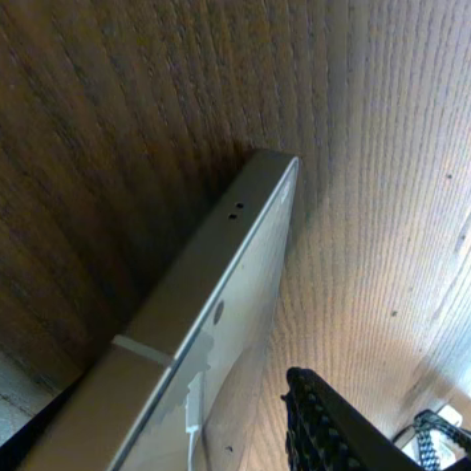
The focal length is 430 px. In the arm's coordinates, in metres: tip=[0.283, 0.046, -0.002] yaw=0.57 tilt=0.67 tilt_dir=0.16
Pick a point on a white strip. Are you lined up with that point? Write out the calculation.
White strip: pixel (166, 360)
Where the gripper would land, going straight down: (163, 345)
Offset right in the picture ≈ -0.011 m
Offset up in the picture ≈ 0.029 m, ignoring height (the point only appears below the landing spot because of the viewpoint)
Picture right, in the arm's axes = (cos(yaw), sin(yaw)) = (cos(0.57), sin(0.57)) = (0.842, 0.540)
Picture up, in the arm's axes = (-sin(yaw), cos(yaw)) = (-0.540, 0.842)
Move = offset right · picture right + offset up · picture up = -0.011 · (0.842, 0.540) + 0.029 · (-0.540, 0.842) = (-0.025, 0.018) m
Goal = tip + move = (0.283, 0.046) + (-0.025, 0.018) = (0.258, 0.064) m
Distance to move = √((-0.025)² + 0.018²) = 0.031 m
Lined up (within 0.02 m)? 0.031 ≥ 0.02, so no
